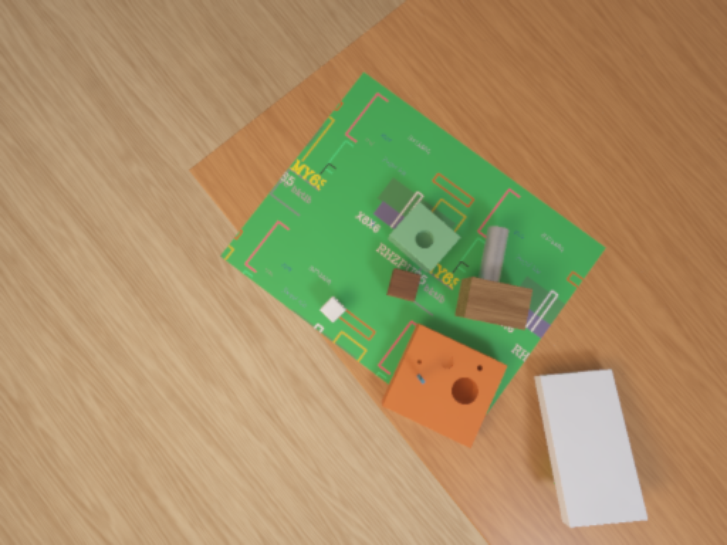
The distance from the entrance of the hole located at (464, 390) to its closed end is 2.3 centimetres.
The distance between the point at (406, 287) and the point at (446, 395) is 14.1 centimetres.
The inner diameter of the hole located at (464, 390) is 3.3 centimetres.
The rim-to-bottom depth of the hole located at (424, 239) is 1.4 centimetres.
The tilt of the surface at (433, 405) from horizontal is 0 degrees.
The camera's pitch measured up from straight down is 4 degrees.
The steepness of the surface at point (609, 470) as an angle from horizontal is 11 degrees.
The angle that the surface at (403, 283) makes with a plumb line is 90 degrees.
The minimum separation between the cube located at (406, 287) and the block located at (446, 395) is 2.9 centimetres.
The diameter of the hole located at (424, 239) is 2.3 centimetres.
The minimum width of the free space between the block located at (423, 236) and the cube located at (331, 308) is 10.4 centimetres.
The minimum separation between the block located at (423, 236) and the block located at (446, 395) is 6.7 centimetres.
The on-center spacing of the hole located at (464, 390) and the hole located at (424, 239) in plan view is 19.2 centimetres.
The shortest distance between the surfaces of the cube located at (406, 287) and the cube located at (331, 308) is 5.5 centimetres.
